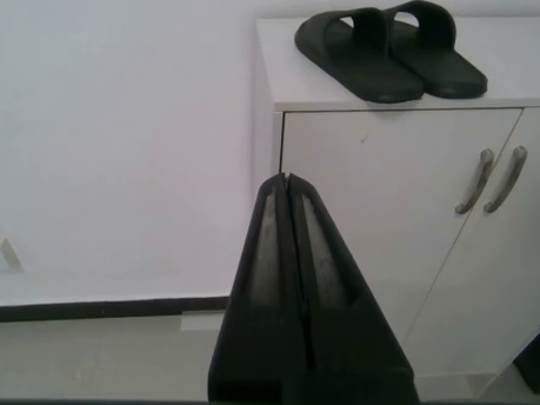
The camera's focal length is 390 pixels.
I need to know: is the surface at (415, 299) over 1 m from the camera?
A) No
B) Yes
A
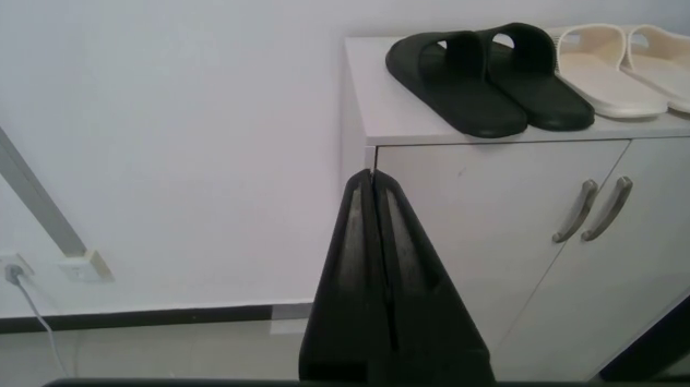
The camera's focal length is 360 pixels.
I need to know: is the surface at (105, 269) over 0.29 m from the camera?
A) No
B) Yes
B
